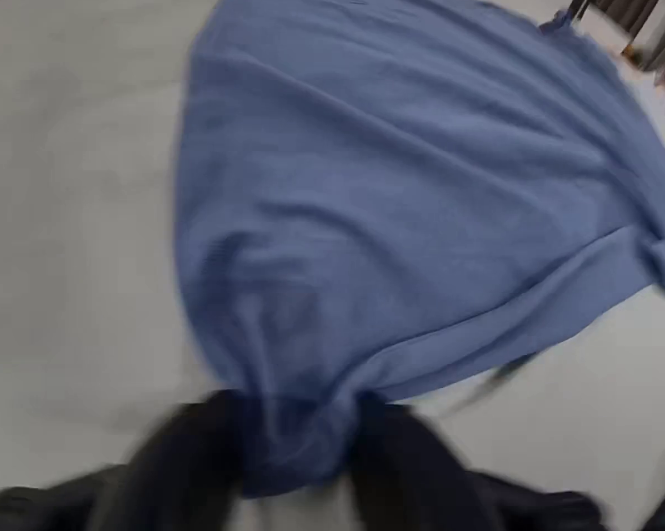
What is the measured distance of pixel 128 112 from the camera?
13.5cm

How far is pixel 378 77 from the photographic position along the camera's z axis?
18.6 centimetres

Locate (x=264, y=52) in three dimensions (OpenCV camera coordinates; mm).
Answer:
(-41, -142, 174)

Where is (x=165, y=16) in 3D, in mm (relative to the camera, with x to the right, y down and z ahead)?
(-133, -211, 183)

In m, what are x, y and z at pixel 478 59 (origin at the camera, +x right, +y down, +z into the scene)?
(0.144, -0.193, 0.239)

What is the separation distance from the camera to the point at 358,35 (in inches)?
7.85

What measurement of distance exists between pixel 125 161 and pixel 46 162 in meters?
0.054

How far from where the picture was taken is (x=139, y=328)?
0.326 ft

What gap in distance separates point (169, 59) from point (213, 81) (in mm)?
45

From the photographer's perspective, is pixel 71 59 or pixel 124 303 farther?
pixel 71 59

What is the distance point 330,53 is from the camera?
0.186m

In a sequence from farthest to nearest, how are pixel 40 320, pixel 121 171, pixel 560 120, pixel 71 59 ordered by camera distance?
pixel 560 120
pixel 71 59
pixel 121 171
pixel 40 320

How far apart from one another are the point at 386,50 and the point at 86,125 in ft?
0.680

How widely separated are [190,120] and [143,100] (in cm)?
3.6

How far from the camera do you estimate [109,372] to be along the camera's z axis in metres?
0.092

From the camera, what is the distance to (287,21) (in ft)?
0.638

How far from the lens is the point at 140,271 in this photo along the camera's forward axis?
0.106 metres

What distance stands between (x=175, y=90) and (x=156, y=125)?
0.031 m

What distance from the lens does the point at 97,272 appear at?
10.2cm

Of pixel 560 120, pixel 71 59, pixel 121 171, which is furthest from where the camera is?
pixel 560 120

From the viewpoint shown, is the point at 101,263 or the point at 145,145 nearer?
the point at 101,263

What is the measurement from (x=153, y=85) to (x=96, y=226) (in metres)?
0.098

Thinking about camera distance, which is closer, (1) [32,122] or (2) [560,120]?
(1) [32,122]
